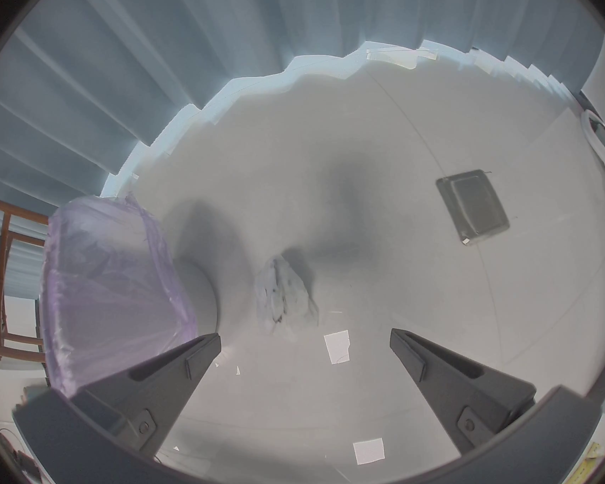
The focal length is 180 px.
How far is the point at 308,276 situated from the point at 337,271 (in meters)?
0.044

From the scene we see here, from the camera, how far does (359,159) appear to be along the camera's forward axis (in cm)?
29.4

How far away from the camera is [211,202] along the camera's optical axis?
0.344m

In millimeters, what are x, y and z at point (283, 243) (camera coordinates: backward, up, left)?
(-290, -2, 31)

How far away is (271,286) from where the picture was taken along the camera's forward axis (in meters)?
0.180

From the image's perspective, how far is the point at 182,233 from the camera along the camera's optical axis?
347mm

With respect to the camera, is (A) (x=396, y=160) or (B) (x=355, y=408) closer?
(B) (x=355, y=408)

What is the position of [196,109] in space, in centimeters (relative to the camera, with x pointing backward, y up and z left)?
(-43.6, 39.9, 32.1)

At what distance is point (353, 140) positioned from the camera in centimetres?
30.5

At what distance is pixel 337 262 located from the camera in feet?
0.867

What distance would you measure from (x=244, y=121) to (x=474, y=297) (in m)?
0.559

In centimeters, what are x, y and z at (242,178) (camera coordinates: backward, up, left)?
(-33.9, 12.4, 11.7)

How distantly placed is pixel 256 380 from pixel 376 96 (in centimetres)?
59.5

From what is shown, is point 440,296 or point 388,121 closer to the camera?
point 440,296

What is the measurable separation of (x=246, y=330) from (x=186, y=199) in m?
0.303

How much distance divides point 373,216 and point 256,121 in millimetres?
332

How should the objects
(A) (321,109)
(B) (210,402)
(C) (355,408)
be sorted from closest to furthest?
(C) (355,408) → (B) (210,402) → (A) (321,109)

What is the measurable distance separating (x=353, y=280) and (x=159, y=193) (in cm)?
48.7

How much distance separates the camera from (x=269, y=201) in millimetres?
314

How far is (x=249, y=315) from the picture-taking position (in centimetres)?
27.5

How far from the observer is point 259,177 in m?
0.330

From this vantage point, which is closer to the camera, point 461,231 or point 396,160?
point 461,231

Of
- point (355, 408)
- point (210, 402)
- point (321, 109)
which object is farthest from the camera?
point (321, 109)
